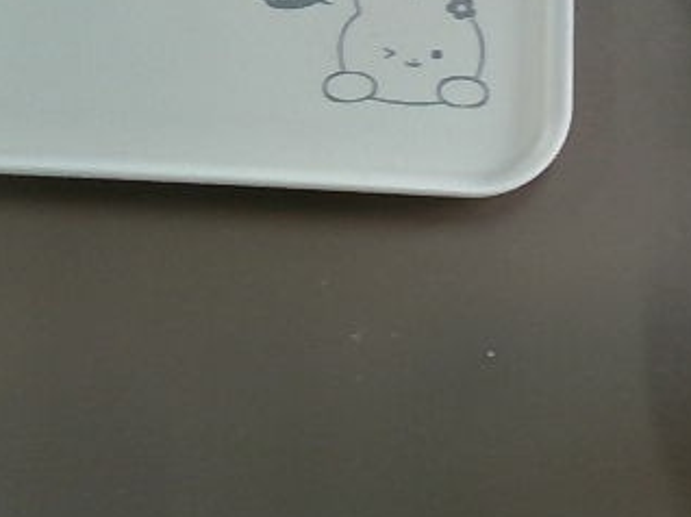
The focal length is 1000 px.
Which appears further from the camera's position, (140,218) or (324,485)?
(140,218)

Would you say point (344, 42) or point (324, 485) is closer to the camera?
point (324, 485)

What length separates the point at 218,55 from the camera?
1.226 feet

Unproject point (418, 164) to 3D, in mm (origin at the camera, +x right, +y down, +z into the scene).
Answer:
(26, -34, 358)

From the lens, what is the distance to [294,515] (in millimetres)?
342

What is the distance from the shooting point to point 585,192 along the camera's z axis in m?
0.351

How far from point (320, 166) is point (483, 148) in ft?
0.193

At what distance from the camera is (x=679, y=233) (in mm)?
345

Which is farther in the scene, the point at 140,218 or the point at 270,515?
the point at 140,218

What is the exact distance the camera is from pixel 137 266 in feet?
1.191

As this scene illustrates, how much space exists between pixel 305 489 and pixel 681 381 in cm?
13.2

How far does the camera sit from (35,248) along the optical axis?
368 millimetres

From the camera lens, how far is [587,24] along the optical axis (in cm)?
36.2

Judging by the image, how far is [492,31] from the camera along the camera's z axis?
0.364 metres

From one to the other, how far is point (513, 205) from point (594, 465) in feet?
0.306

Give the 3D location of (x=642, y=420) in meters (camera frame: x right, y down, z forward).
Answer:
(0.100, 0.055, 0.335)

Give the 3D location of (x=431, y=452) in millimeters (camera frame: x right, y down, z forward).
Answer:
(29, 65, 341)

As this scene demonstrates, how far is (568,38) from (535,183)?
5.3 cm

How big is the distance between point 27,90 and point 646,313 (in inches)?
9.36

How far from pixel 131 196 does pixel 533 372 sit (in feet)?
0.510

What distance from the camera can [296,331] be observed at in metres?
0.353
